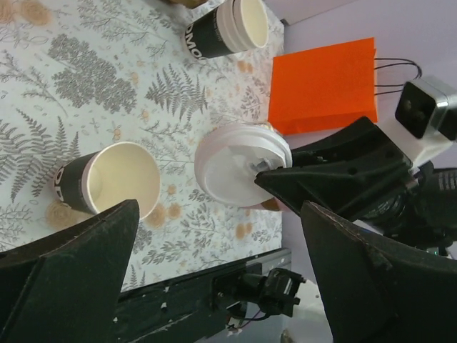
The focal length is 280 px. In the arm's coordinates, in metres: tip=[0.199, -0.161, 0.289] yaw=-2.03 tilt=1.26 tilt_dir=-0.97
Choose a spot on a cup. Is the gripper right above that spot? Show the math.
Cup: pixel (119, 173)
Where the gripper would land: (14, 205)
Offset right in the image ≈ 0.096 m
Offset up in the image ≈ 0.041 m
Image right, in the arm's axes = (cos(yaw), sin(yaw)) = (cos(-2.03), sin(-2.03)) = (-0.443, -0.896)
Image up, in the arm's axes = (-sin(yaw), cos(yaw)) = (0.896, -0.443)
Move = offset right × image right + offset up × image up = 0.096 × (-0.443, -0.896) + 0.041 × (0.896, -0.443) = (-0.006, -0.104) m
Target = tip + move = (0.199, -0.161) + (-0.006, -0.104) = (0.193, -0.265) m
Distance to move = √((-0.006)² + (-0.104)²) = 0.104 m
Lined up (within 0.02 m)? 0.104 ≥ 0.02, so no
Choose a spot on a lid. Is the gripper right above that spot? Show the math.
Lid: pixel (237, 151)
Where the gripper would land: (14, 205)
Offset right in the image ≈ 0.071 m
Offset up in the image ≈ 0.045 m
Image right, in the arm's axes = (cos(yaw), sin(yaw)) = (cos(-2.03), sin(-2.03)) = (-0.443, -0.896)
Image up, in the arm's axes = (-sin(yaw), cos(yaw)) = (0.896, -0.443)
Move = offset right × image right + offset up × image up = 0.071 × (-0.443, -0.896) + 0.045 × (0.896, -0.443) = (0.009, -0.084) m
Target = tip + move = (0.199, -0.161) + (0.009, -0.084) = (0.208, -0.245) m
Distance to move = √(0.009² + (-0.084)²) = 0.084 m
Lined up (within 0.02 m)? 0.084 ≥ 0.02, so no
